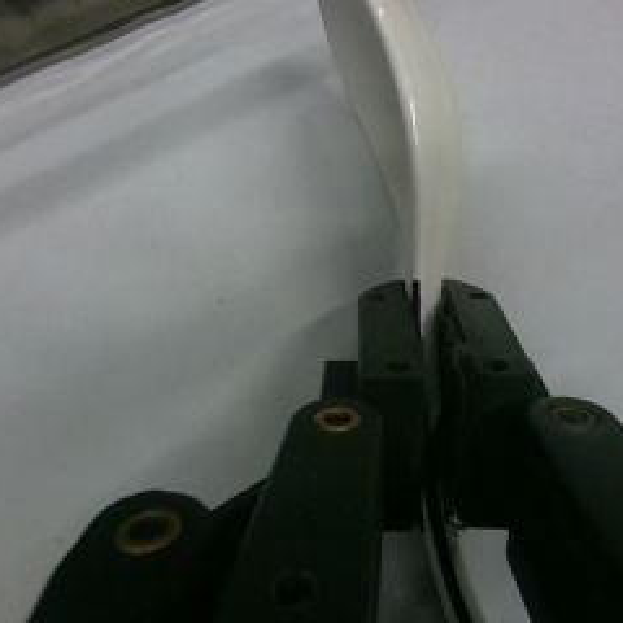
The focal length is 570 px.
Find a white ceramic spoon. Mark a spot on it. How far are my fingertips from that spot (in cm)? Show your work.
Where the fingertips would meet: at (416, 349), depth ≈ 11.4 cm
White ceramic spoon: at (398, 81), depth ≈ 10.1 cm
Ahead = object depth − fingertip depth = 10.1 − 11.4 = -1.3 cm
Right of the fingertips ≈ -0.4 cm
Down from the fingertips ≈ -4.9 cm
Distance = √(ahead² + right² + down²) = √((-1.3)² + (-0.4)² + (-4.9)²) = 5.1 cm
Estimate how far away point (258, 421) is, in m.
0.106
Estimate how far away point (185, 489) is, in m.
0.102
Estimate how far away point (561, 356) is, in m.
0.113
